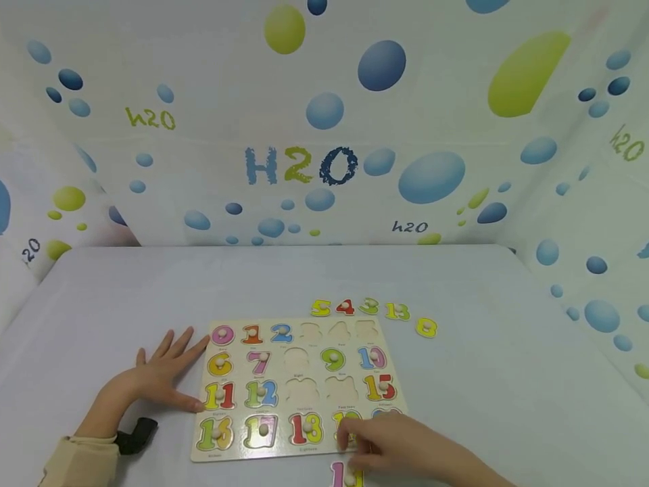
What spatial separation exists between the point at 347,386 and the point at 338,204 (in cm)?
36.7

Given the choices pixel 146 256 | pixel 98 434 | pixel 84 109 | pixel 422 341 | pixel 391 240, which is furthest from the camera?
pixel 391 240

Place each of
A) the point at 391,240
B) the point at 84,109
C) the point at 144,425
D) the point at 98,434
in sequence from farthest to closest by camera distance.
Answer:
the point at 391,240
the point at 84,109
the point at 144,425
the point at 98,434

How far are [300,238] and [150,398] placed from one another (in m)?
0.440

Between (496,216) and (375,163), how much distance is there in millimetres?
380

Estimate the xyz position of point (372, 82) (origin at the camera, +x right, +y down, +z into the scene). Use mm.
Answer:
(69, -259, 479)

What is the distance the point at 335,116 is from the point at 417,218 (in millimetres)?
338

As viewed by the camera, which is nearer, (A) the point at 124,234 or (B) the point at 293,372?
(B) the point at 293,372

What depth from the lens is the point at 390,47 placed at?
1.481ft

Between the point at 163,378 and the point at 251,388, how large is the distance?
0.413 ft

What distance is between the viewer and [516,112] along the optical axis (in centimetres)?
55.9

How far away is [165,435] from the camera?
0.404 m

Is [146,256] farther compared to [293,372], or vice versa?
[146,256]

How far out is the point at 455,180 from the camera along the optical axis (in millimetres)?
655

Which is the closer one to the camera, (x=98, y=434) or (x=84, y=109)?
(x=98, y=434)

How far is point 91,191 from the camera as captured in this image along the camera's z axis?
61.1 centimetres

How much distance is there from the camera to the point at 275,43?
0.419 m

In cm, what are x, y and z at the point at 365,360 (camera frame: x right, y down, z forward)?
(6.4, 20.8, 52.9)

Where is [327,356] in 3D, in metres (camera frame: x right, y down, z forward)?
(0.003, 0.200, 0.522)

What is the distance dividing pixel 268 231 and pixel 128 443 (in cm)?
46.0

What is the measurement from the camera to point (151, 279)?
607mm

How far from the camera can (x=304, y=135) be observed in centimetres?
61.5

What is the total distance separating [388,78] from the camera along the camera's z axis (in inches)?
18.78
